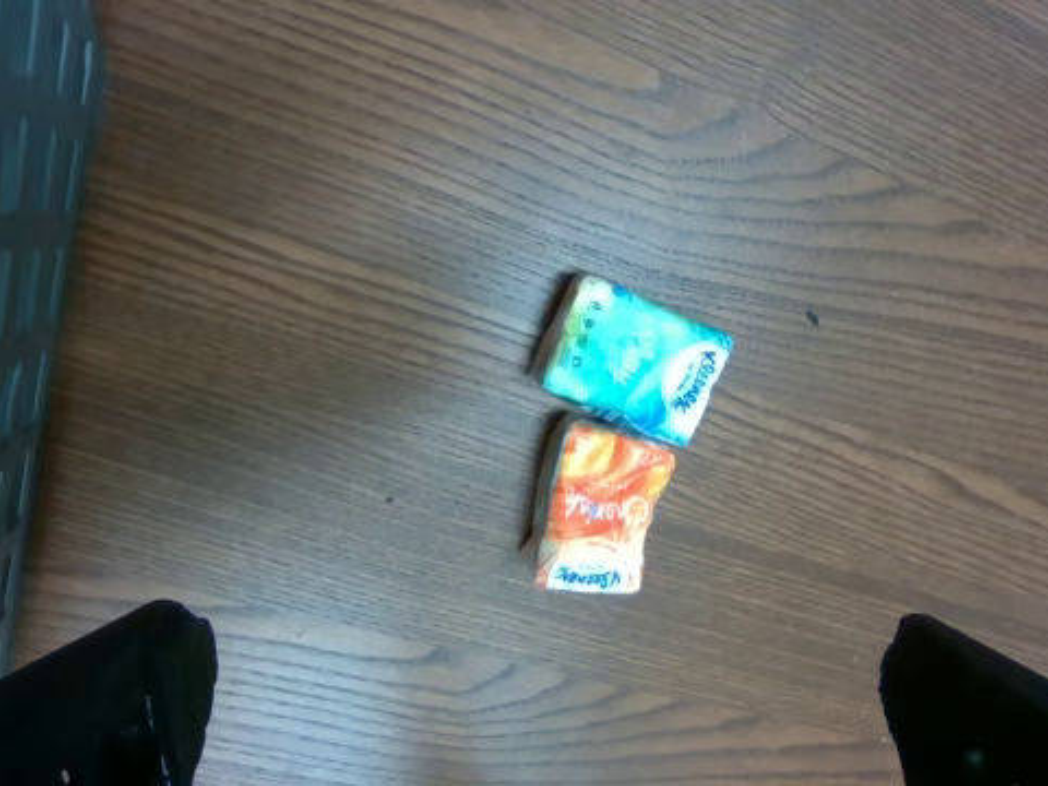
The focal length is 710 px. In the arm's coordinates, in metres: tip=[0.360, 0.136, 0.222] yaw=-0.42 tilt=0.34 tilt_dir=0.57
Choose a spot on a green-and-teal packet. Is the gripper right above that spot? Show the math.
Green-and-teal packet: pixel (634, 359)
Where the gripper would land: (441, 383)
Gap right in the image ≈ 0.080 m
Gap up in the image ≈ 0.014 m
Image right, in the arm's axes = (cos(yaw), sin(yaw)) = (cos(-0.42), sin(-0.42)) = (0.913, -0.408)
Image up, in the arm's axes = (-sin(yaw), cos(yaw)) = (0.408, 0.913)
Move = gap right × image right + gap up × image up = 0.080 × (0.913, -0.408) + 0.014 × (0.408, 0.913) = (0.079, -0.020) m
New position = tip + move = (0.360, 0.136) + (0.079, -0.020) = (0.439, 0.116) m
Distance to move = √(0.079² + (-0.020)²) = 0.081 m
Lined up (within 0.02 m)? 0.081 ≥ 0.02, so no
